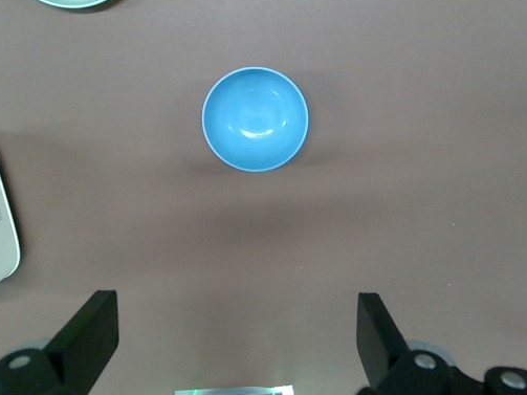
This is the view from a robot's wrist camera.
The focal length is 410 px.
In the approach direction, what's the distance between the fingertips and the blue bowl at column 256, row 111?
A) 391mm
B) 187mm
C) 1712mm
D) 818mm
A
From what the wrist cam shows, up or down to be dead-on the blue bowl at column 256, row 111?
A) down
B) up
B
